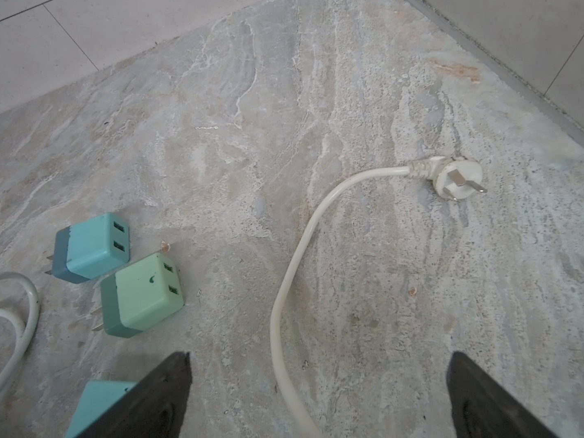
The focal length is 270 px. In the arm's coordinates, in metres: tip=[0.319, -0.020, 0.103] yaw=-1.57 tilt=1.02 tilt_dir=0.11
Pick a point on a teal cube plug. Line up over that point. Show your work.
Teal cube plug: at (141, 291)
Where the gripper would land: (336, 377)
Gap right in the picture: about -0.130 m
Gap up in the picture: about 0.050 m
Picture right, in the arm's axes = (cos(yaw), sin(yaw)) = (cos(-1.57), sin(-1.57)) = (0.001, -1.000)
Picture up, in the arm's axes = (-sin(yaw), cos(yaw)) = (1.000, 0.001)
Move = gap right * picture right + gap up * picture up = -0.130 * (0.001, -1.000) + 0.050 * (1.000, 0.001) = (0.050, 0.130) m
New position = tip + move = (0.319, -0.020) + (0.050, 0.130) = (0.369, 0.110) m
Length of the move = sqrt(0.050^2 + 0.130^2) = 0.139 m
Lined up before the move (within 0.02 m)? 0.139 >= 0.02, so no
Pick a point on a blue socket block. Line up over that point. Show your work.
Blue socket block: at (92, 244)
Where the gripper would land: (336, 377)
Gap right in the picture: about -0.185 m
Gap up in the picture: about 0.088 m
Picture right, in the arm's axes = (cos(yaw), sin(yaw)) = (cos(-1.57), sin(-1.57)) = (0.001, -1.000)
Picture up, in the arm's axes = (-sin(yaw), cos(yaw)) = (1.000, 0.001)
Move = gap right * picture right + gap up * picture up = -0.185 * (0.001, -1.000) + 0.088 * (1.000, 0.001) = (0.088, 0.185) m
New position = tip + move = (0.319, -0.020) + (0.088, 0.185) = (0.407, 0.165) m
Length of the move = sqrt(0.088^2 + 0.185^2) = 0.205 m
Lined up before the move (within 0.02 m)? 0.205 >= 0.02, so no
